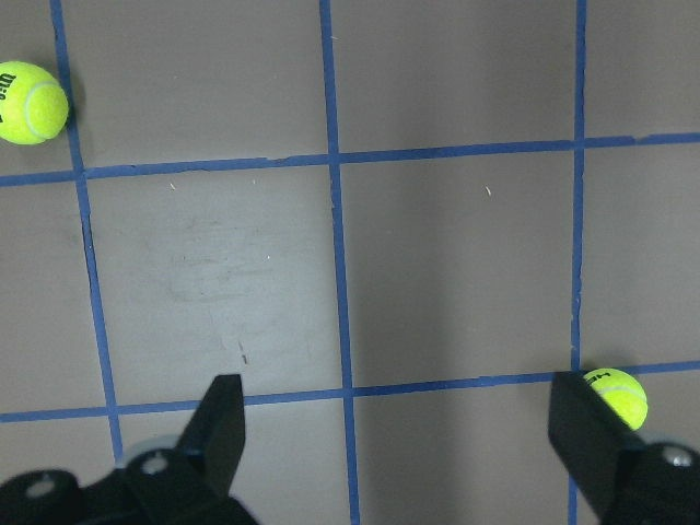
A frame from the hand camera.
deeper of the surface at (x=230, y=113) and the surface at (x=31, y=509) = The surface at (x=230, y=113)
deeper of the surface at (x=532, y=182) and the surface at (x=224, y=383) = The surface at (x=532, y=182)
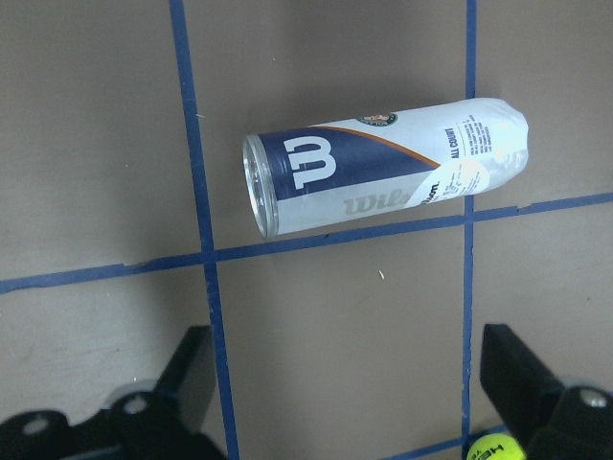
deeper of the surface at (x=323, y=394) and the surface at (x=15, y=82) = The surface at (x=323, y=394)
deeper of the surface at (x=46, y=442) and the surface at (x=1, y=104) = The surface at (x=1, y=104)
